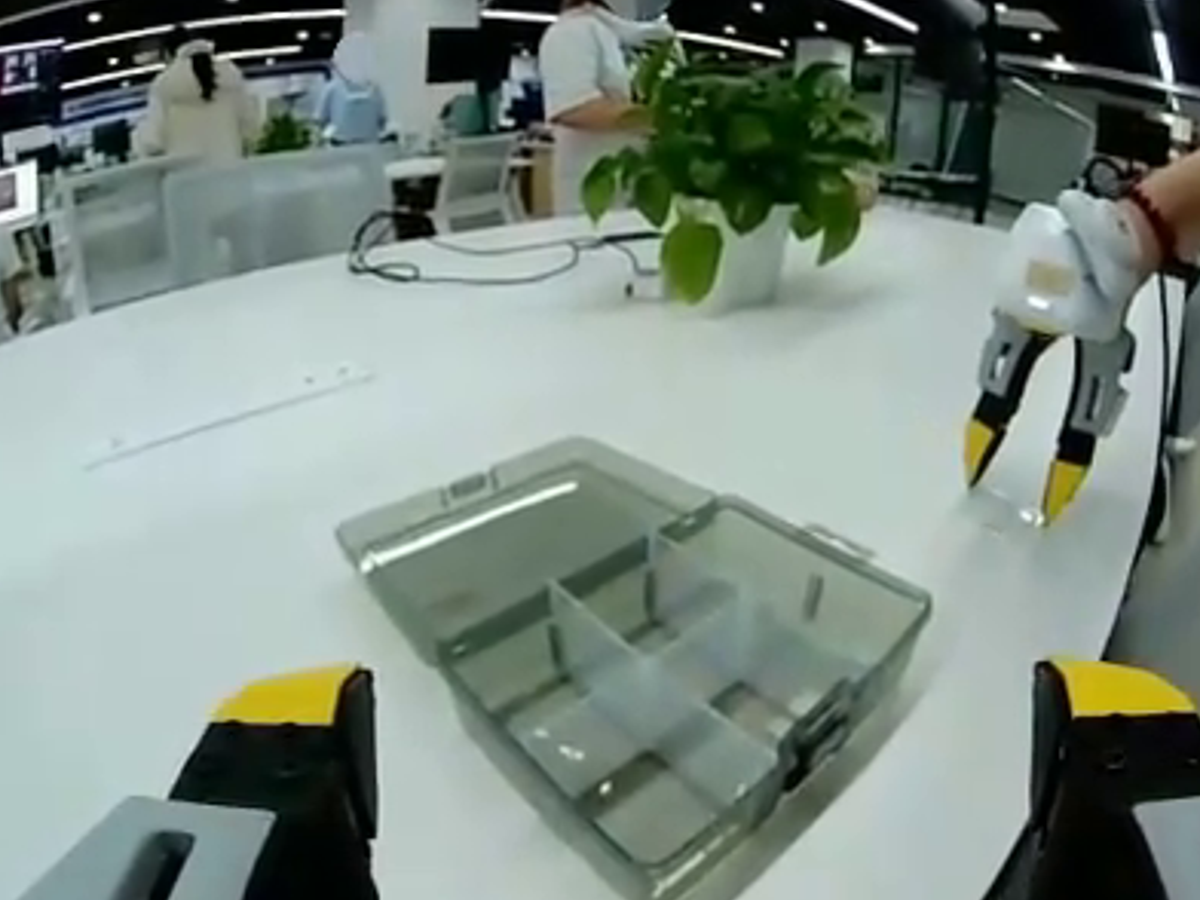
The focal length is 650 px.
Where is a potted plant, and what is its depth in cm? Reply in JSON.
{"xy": [748, 160], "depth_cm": 67.9}
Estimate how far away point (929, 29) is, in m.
1.839
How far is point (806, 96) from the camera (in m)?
0.666
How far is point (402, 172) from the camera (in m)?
2.752
